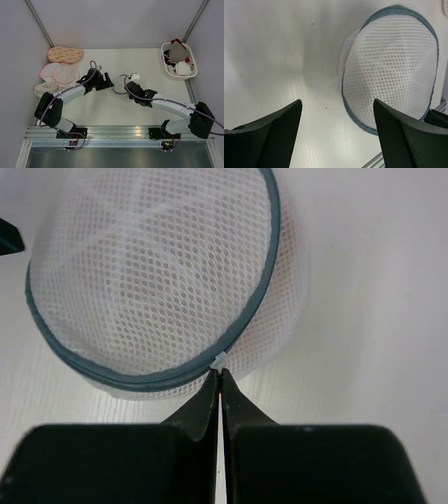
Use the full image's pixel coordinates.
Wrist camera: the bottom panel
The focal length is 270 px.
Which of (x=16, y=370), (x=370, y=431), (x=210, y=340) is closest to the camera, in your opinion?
(x=370, y=431)

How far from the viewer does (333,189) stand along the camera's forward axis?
25.6 centimetres

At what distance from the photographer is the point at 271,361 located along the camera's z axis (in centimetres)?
25.4

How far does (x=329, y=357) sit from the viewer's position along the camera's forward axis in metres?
0.256

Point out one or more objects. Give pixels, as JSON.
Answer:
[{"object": "bag", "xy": [160, 273]}]

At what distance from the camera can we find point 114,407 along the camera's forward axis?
0.249 metres

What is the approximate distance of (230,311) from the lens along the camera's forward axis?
0.461 ft

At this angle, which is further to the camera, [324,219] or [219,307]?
[324,219]

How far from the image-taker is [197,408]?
91mm

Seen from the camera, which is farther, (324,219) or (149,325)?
(324,219)

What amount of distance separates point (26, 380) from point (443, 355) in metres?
0.392

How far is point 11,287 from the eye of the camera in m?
0.245

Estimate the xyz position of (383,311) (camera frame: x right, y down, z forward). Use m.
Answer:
(0.153, -0.024, 0.258)

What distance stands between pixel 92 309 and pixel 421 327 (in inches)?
11.20

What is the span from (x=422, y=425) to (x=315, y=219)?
8.75 inches

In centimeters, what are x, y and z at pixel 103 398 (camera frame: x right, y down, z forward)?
(-10.9, 5.7, 24.9)

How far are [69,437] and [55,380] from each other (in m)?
0.254

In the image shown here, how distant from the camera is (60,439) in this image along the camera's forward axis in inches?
1.30
